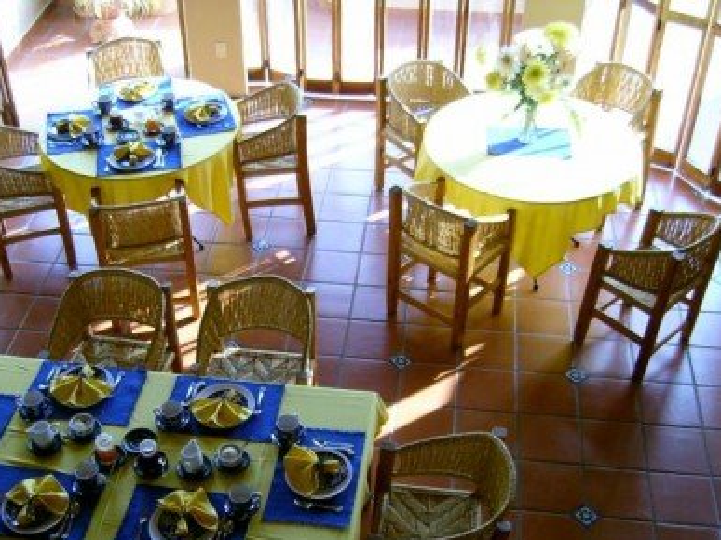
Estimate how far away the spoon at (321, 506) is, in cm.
349.8
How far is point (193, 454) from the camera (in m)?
3.598
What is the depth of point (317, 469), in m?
3.571
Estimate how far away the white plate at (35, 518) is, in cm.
346.1
